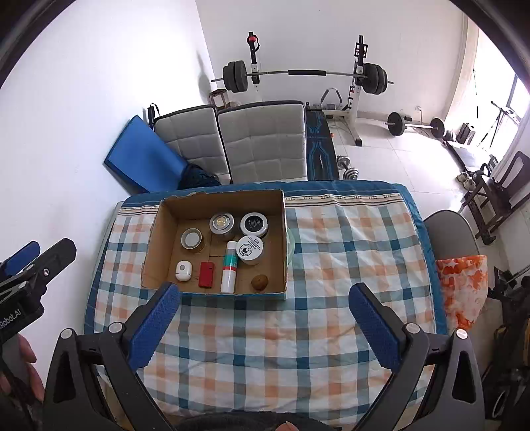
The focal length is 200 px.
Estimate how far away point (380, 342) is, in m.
0.07
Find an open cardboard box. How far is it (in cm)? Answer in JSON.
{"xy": [166, 212], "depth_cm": 52.3}
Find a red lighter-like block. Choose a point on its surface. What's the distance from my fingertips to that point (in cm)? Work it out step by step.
Where the fingertips would meet: pixel (264, 281), depth ≈ 12.9 cm
Red lighter-like block: pixel (206, 274), depth ≈ 49.3 cm
Forward = object depth - fingertip depth = 49.3 - 12.9 = 36.4 cm
Right of the fingertips ≈ -14.4 cm
Down from the fingertips ≈ 8.7 cm
Distance = √(forward² + right² + down²) = √(36.4² + (-14.4)² + 8.7²) = 40.1 cm
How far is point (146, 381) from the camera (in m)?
0.35
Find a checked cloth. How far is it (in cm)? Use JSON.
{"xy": [331, 252], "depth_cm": 49.8}
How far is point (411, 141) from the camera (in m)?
1.75
